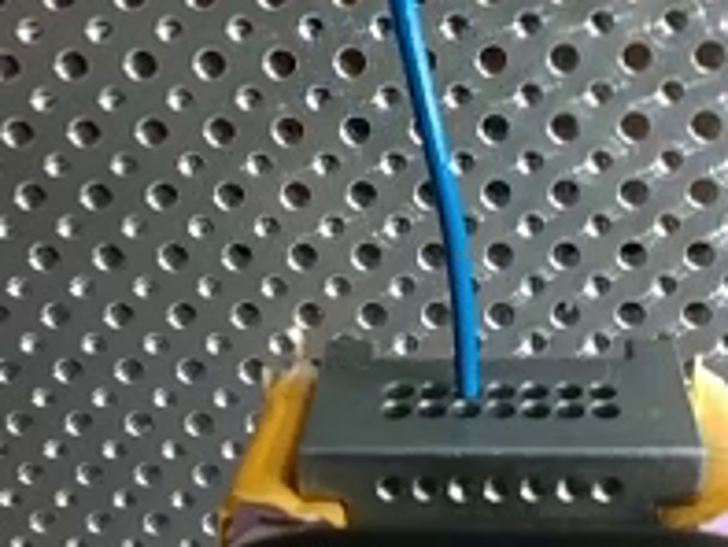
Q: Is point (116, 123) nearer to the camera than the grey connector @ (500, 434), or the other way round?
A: The grey connector @ (500, 434)
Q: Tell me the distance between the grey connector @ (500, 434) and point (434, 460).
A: 0.3 in
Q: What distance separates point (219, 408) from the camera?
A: 14.6 in
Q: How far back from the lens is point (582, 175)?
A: 12.5 in
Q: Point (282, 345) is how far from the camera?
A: 14.2 in
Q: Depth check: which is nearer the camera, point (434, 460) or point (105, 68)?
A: Point (434, 460)
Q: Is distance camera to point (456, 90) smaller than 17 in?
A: Yes
